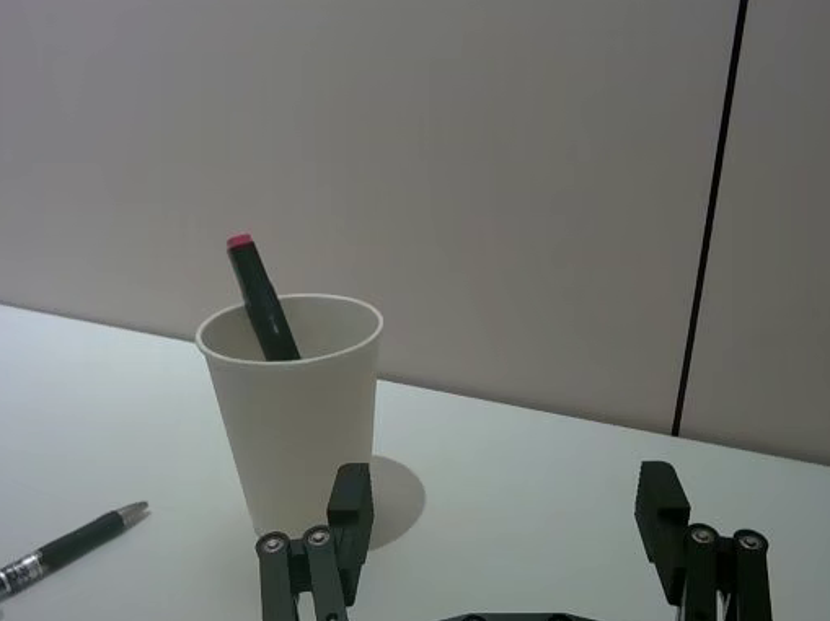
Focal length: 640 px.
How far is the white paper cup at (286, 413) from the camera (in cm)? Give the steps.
True size ~ 7.0 cm
Edges: (227, 432), (374, 387)
Apparent size = sqrt((374 - 227)**2 + (432 - 387)**2) = 154 px
Distance = focal length * true size / apparent size = 640 * 7.0 / 154 = 29.1 cm
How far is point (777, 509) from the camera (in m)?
0.371
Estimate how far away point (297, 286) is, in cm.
51.5
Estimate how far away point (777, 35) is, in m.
0.335
